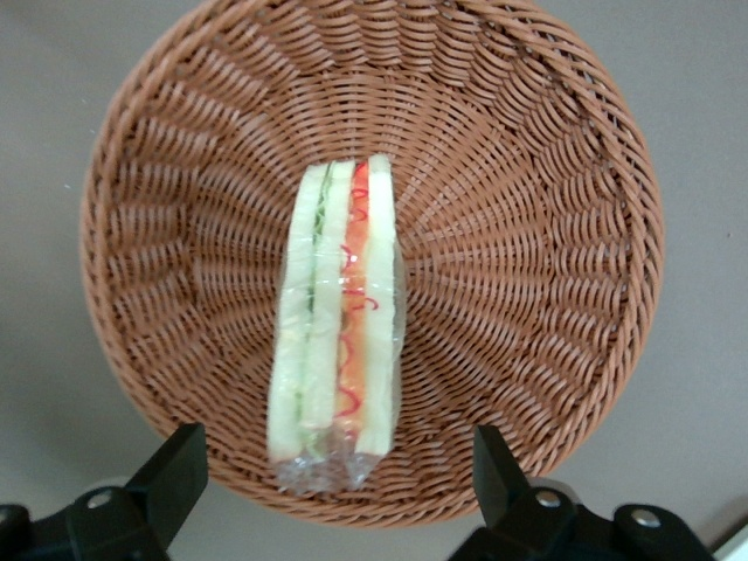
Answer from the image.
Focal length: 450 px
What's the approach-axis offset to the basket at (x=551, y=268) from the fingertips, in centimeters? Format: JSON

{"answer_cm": 11}

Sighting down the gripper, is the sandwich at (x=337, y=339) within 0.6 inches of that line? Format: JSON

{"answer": false}

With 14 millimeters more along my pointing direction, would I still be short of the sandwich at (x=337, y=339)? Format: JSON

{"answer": true}

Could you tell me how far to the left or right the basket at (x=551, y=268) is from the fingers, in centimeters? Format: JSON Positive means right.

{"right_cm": 11}

